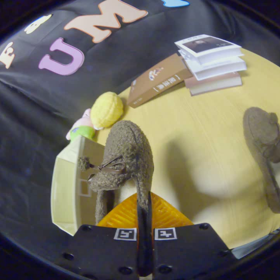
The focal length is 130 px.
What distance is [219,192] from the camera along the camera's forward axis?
194mm

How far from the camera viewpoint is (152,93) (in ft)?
1.35

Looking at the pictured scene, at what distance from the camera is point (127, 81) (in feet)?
2.48

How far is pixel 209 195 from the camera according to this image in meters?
0.20

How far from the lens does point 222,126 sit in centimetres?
24.4

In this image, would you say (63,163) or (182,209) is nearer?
(182,209)

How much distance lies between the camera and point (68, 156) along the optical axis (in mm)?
383

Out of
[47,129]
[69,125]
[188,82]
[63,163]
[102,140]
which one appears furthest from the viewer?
[69,125]

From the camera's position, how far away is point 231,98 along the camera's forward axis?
0.819 feet

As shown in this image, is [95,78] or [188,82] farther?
[95,78]

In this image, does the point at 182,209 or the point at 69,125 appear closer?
the point at 182,209

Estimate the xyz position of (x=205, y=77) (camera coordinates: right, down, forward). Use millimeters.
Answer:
(179, -204, 283)

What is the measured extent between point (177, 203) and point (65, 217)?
34.8cm

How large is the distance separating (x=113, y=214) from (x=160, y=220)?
4.1cm

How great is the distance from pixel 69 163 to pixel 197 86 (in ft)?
1.67

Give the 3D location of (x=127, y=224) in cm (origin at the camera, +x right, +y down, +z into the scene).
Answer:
(-1.0, 7.4, 7.7)

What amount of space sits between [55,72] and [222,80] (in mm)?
931

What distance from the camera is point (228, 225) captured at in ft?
0.48

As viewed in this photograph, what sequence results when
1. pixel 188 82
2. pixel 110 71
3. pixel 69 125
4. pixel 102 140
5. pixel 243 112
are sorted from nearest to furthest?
pixel 243 112, pixel 188 82, pixel 102 140, pixel 110 71, pixel 69 125

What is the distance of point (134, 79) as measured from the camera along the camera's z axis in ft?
2.43

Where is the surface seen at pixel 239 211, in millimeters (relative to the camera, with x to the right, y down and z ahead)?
(189, 154, 147)

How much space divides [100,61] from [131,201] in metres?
0.81

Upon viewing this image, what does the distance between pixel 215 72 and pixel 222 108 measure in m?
0.12
